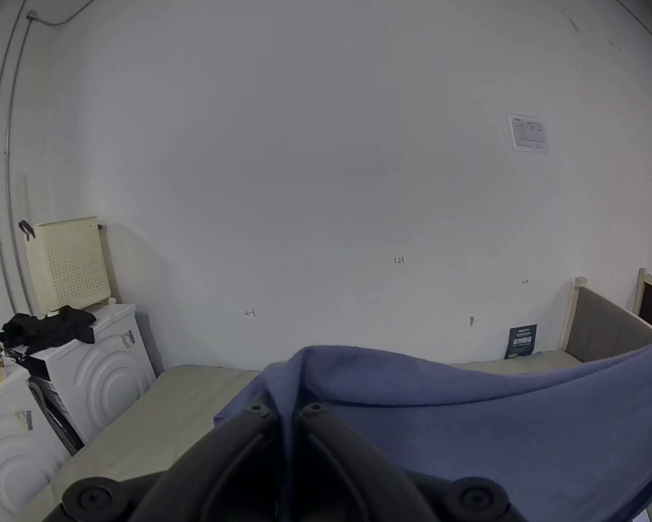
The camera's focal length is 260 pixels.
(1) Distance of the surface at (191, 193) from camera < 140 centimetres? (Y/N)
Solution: Y
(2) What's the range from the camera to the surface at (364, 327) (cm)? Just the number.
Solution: 108.8
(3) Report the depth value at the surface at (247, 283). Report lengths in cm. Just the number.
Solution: 109.3
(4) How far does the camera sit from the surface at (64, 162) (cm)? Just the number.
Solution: 104.1
